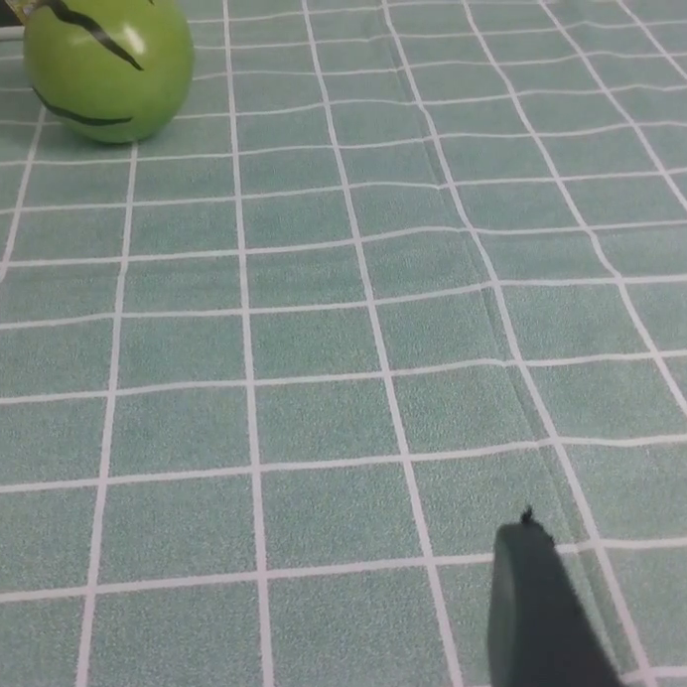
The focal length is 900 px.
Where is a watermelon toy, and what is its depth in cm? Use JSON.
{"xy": [107, 48], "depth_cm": 38.8}
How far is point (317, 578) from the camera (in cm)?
25.7
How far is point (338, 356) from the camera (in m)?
0.323
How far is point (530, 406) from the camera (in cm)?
30.1
